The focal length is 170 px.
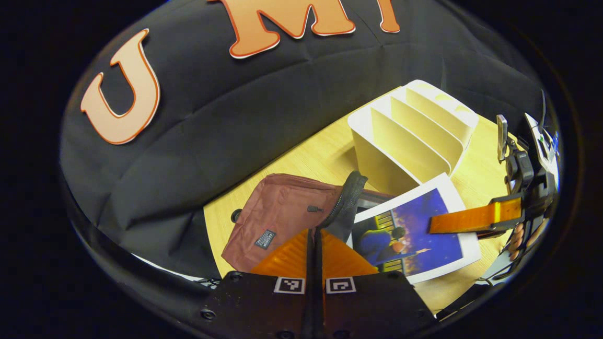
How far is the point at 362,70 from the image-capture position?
0.471 metres

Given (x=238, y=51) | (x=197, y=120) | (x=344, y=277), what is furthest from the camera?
(x=197, y=120)

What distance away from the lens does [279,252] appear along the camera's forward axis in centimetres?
9.9

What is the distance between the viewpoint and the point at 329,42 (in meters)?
0.334

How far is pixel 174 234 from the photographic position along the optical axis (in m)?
0.467

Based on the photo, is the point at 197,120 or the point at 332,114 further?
the point at 332,114

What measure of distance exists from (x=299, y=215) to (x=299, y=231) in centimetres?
3.8

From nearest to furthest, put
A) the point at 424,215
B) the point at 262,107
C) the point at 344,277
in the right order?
the point at 344,277, the point at 424,215, the point at 262,107

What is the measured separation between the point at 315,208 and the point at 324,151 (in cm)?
26.2

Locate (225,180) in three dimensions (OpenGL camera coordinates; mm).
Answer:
(-256, -45, -526)

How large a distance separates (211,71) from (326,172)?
0.442 meters

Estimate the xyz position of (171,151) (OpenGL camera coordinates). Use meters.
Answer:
(-0.349, 0.051, -0.344)

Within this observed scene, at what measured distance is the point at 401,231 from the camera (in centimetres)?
14.1

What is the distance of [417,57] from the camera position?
50.6 centimetres

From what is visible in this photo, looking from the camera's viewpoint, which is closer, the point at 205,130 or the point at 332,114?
the point at 205,130

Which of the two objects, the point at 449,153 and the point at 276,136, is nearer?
the point at 449,153

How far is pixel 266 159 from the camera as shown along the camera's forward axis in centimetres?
56.4

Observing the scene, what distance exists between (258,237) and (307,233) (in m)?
0.246

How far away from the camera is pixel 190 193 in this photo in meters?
0.467

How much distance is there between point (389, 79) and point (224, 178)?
810mm

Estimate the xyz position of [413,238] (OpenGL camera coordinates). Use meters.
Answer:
(0.112, -0.081, -0.128)

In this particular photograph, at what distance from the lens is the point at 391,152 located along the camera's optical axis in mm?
396

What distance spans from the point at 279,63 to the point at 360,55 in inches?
11.78
